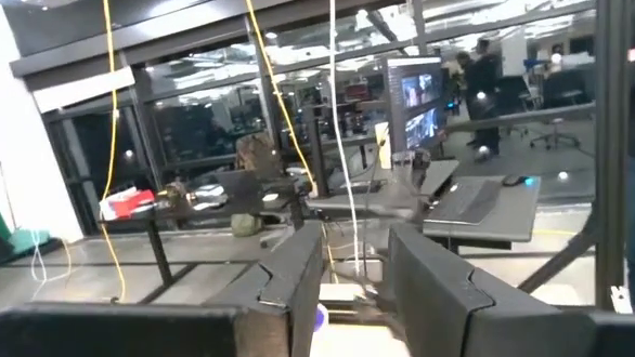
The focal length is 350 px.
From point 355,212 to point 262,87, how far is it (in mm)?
2586

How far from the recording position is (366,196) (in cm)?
137.1

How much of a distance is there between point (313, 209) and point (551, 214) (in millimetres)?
2783

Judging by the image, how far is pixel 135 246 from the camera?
4.160 m

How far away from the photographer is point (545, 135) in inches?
125.12

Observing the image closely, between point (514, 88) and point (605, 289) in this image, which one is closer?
point (605, 289)

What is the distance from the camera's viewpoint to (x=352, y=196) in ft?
4.568

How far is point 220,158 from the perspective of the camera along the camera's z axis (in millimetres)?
3899

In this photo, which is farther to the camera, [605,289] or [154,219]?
[154,219]

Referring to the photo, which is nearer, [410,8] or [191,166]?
[410,8]

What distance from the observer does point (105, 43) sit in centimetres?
349.6

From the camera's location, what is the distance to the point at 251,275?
70 mm

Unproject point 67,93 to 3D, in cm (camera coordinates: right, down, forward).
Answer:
(-273.9, -93.3, 383.3)

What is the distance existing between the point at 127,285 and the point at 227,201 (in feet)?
5.086

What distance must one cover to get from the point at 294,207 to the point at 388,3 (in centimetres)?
207.4

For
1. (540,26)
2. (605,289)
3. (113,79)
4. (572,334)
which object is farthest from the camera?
(113,79)

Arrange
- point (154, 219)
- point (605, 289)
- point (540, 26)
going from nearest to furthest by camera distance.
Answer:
point (605, 289) → point (154, 219) → point (540, 26)

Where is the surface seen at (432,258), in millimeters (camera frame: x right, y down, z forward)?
(26, 18, 79)

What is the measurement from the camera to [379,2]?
3.151 m

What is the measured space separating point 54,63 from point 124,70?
705 mm

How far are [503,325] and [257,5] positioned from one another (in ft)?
11.389

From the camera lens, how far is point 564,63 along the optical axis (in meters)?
2.995

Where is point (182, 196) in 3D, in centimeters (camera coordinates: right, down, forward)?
(-106.2, 14.1, 277.2)
